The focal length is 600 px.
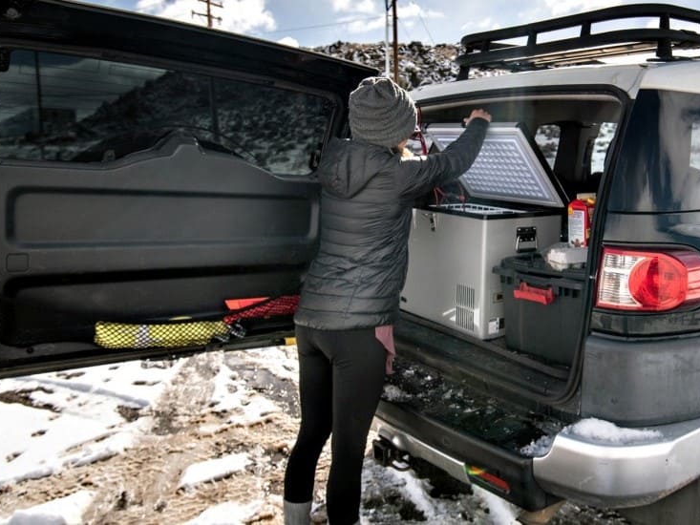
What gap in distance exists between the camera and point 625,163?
189 cm

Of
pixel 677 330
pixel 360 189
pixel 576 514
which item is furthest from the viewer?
pixel 576 514

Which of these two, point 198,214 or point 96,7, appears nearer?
point 96,7

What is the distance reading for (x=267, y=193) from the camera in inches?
107

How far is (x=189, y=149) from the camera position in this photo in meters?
2.49

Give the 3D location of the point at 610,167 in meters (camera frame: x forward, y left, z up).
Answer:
(1.91, -0.86, 0.32)

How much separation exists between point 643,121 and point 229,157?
1612 millimetres

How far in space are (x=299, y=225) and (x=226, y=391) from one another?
196 cm

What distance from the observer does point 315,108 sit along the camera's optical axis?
2.95m

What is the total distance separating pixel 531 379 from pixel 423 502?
102 cm

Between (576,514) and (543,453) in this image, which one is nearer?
(543,453)

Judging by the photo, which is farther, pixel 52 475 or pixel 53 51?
pixel 52 475

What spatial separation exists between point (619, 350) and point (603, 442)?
29 cm

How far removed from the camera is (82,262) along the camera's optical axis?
240cm

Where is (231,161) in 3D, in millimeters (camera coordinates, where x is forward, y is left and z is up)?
(2584, 484, 419)

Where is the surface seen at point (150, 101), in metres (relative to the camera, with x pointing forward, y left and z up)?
(2.50, 0.78, 0.64)

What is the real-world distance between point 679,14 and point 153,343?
2495mm

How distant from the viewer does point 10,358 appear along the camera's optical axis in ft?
7.84

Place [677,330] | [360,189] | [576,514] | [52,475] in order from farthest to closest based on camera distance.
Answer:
[52,475] → [576,514] → [360,189] → [677,330]

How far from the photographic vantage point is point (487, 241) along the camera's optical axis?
262cm

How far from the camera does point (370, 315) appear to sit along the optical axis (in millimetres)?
2319

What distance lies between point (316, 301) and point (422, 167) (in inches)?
26.0

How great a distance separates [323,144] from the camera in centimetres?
305
